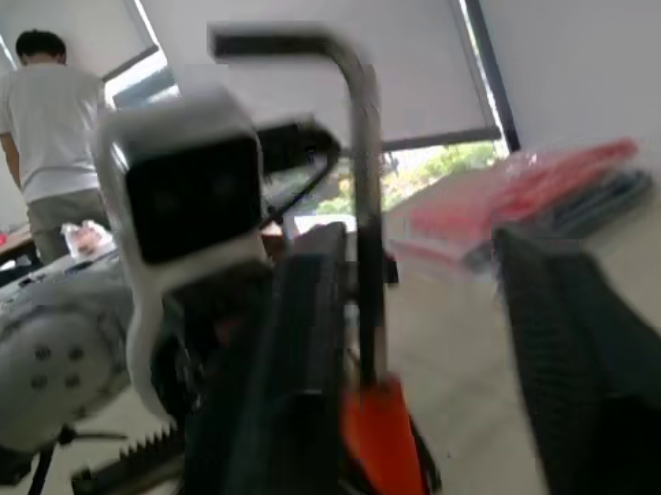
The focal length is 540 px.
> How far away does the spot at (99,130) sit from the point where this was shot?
6.2 inches
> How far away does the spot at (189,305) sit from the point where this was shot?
6.7 inches
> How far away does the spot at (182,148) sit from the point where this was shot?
6.1 inches
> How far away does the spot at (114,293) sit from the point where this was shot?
9.2 inches
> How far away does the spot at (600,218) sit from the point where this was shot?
21.6 inches
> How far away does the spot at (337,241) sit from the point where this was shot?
3.5 inches
